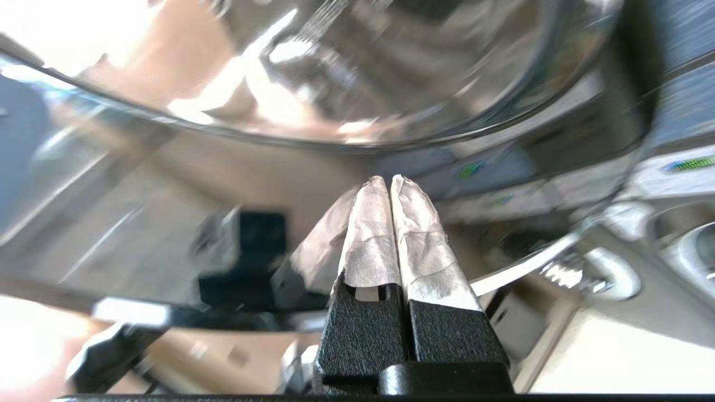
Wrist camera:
Query: Which is closer to the camera if you compare the spot at (661, 158) and the spot at (505, 311)?
Result: The spot at (661, 158)
Query: Tell me the distance from the viewpoint to the spot at (529, 336).
Result: Approx. 1.89 metres
Query: Which is nearest the camera out of the spot at (506, 302) and the spot at (616, 216)?
Result: The spot at (616, 216)
Query: Between the spot at (529, 336) and the spot at (542, 378), what's the distance?
Result: Approx. 0.20 metres
Query: Tell me the distance from the camera to the spot at (544, 348).
Result: Approx. 1.85 metres
Query: Estimate the distance from the camera to the spot at (542, 378).
Result: Approx. 1.80 metres
Query: I want to know how far the spot at (544, 348) is from the spot at (616, 216).
Result: Approx. 1.31 metres
